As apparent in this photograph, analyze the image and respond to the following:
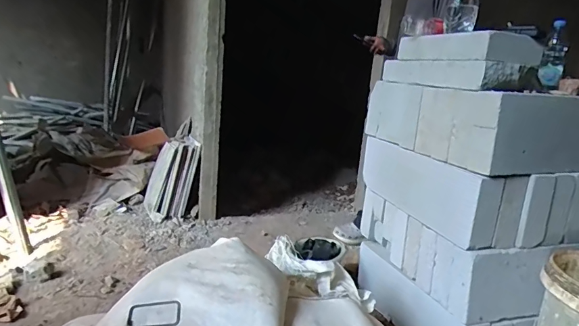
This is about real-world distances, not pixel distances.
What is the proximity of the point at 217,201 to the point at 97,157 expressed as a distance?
938 mm

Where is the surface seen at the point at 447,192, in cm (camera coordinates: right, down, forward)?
(43.3, 8.1, 107.5)

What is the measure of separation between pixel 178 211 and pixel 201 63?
2.455 ft

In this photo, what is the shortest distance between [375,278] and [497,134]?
0.74 m

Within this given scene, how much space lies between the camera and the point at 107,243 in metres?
1.76

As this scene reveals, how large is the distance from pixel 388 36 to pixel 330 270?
1557 mm

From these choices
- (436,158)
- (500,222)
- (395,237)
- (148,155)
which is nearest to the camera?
(500,222)

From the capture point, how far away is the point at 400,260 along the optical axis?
4.269 ft

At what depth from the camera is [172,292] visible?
846 millimetres

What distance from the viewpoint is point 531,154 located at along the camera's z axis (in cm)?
96.7

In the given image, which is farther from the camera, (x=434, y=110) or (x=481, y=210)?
(x=434, y=110)

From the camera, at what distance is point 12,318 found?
121.3cm

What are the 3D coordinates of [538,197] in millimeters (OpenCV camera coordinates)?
(637, 88, 1005)

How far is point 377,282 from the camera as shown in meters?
1.43

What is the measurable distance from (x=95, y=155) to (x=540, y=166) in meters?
2.43

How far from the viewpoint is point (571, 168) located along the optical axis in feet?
3.38

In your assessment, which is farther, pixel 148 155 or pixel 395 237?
pixel 148 155

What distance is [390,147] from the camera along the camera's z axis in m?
1.32

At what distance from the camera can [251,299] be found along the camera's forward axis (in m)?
0.83

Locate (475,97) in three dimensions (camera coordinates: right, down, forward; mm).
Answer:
(463, -164, 974)

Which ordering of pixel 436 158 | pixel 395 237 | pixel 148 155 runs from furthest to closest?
pixel 148 155 → pixel 395 237 → pixel 436 158

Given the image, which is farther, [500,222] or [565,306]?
[500,222]

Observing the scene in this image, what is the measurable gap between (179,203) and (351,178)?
1.36m
